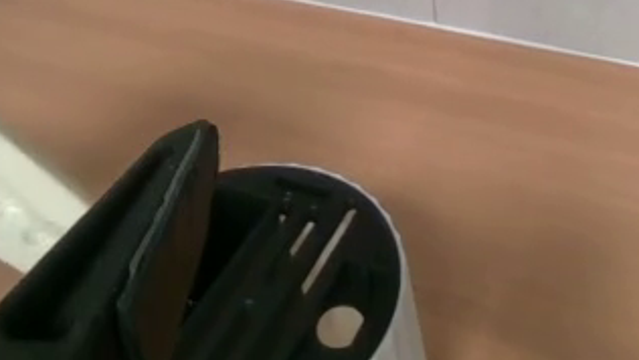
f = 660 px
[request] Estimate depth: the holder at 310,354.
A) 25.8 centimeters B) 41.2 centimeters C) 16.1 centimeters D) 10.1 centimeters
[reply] A) 25.8 centimeters
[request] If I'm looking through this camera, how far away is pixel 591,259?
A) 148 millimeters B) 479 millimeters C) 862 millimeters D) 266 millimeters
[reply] B) 479 millimeters
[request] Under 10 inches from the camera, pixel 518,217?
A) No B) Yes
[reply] A) No
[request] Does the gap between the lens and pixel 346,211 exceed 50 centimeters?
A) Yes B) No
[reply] B) No
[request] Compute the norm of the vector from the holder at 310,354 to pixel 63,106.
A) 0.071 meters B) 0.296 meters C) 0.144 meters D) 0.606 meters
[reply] D) 0.606 meters
